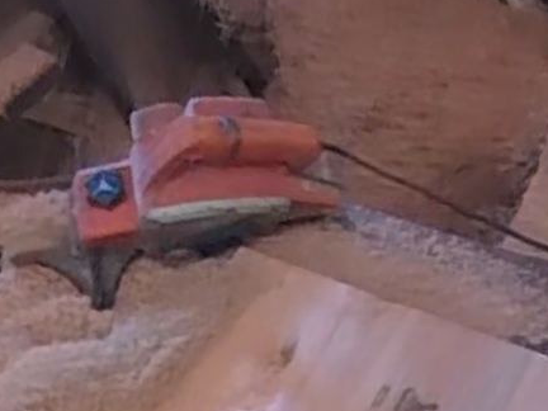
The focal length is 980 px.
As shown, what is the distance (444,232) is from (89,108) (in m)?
1.205

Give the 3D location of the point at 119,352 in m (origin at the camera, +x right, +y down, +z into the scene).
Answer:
(-0.136, 0.129, 0.870)

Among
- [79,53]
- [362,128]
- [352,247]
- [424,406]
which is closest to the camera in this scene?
[424,406]

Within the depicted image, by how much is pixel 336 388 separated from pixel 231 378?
0.094 meters

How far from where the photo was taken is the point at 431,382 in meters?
0.837

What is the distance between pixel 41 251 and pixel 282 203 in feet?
0.861

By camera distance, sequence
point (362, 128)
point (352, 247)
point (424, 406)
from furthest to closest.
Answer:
point (362, 128) → point (352, 247) → point (424, 406)

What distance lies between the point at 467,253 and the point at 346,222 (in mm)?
135

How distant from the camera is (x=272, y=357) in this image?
2.865 feet

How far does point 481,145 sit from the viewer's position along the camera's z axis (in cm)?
165.9

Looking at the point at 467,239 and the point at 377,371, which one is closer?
the point at 377,371

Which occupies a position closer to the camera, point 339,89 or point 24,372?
point 24,372

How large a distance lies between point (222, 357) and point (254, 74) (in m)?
1.180

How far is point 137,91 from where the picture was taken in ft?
6.725

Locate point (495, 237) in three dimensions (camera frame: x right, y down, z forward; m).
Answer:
(0.237, 0.035, 1.035)

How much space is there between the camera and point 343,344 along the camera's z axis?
866mm

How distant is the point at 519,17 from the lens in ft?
6.172

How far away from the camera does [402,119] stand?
1.617m

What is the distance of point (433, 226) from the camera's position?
1059mm

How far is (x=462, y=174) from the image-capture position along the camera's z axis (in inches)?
64.59

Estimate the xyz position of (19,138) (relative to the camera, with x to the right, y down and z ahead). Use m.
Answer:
(-0.485, -0.127, 1.888)

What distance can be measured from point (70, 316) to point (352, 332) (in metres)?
0.286

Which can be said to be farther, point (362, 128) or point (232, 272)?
point (362, 128)
